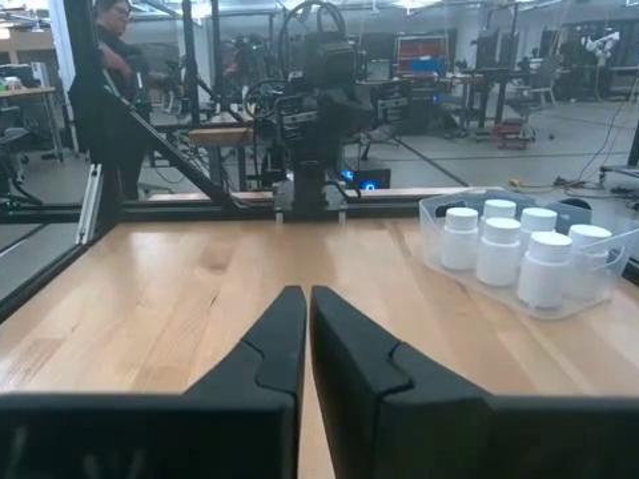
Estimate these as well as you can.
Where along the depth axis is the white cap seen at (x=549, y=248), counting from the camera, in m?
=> 0.431 meters.
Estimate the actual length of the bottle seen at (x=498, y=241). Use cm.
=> 7.6 centimeters.
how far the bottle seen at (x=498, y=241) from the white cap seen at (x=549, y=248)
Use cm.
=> 5.7 centimeters.
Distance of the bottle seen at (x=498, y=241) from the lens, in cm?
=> 48.3 centimeters.
